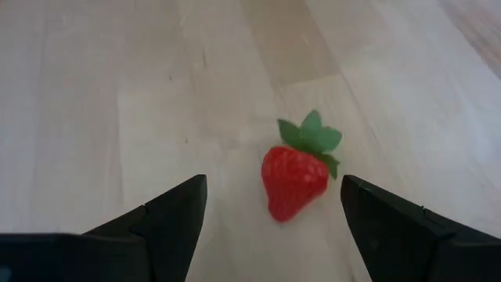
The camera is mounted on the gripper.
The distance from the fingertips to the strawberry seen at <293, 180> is 0.8 cm.
